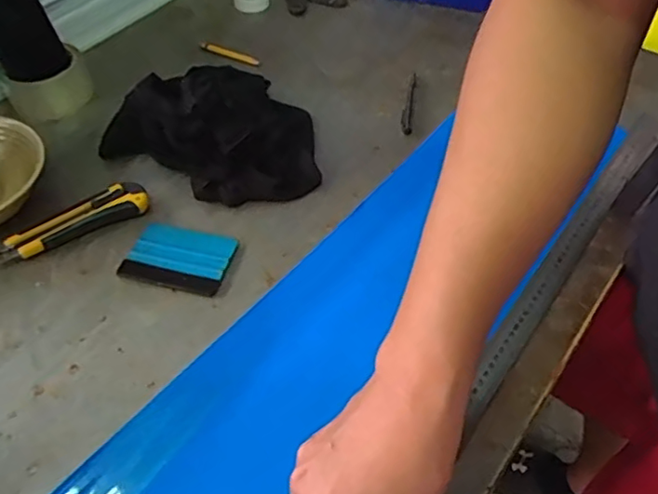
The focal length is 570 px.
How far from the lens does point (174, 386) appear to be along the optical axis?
464 millimetres

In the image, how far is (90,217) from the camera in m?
0.584

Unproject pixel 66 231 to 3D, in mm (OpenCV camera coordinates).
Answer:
(-259, -15, 575)

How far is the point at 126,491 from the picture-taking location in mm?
422

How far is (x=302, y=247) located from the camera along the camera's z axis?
584mm

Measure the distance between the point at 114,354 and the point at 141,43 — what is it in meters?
0.561

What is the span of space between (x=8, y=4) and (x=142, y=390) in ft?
1.664

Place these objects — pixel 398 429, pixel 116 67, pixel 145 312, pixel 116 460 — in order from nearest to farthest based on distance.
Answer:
pixel 398 429 < pixel 116 460 < pixel 145 312 < pixel 116 67

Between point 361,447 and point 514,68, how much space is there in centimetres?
21.9

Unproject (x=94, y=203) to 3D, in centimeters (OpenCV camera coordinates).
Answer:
(-23.7, -4.4, 58.8)

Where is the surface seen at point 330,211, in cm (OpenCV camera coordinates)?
(0.2, -3.8, 61.3)

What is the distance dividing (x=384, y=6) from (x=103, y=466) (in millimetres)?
770

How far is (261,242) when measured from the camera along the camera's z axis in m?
0.583

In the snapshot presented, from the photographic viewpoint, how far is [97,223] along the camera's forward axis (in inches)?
23.10

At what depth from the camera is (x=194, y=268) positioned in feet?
1.808

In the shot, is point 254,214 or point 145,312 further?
point 254,214

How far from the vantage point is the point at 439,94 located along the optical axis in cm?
73.8

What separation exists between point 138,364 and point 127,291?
84 mm

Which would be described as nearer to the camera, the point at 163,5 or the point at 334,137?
the point at 334,137

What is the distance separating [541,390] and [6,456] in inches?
17.01

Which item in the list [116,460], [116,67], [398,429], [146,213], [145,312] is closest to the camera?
[398,429]

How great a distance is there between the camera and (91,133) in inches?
27.23

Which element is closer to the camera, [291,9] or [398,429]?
[398,429]
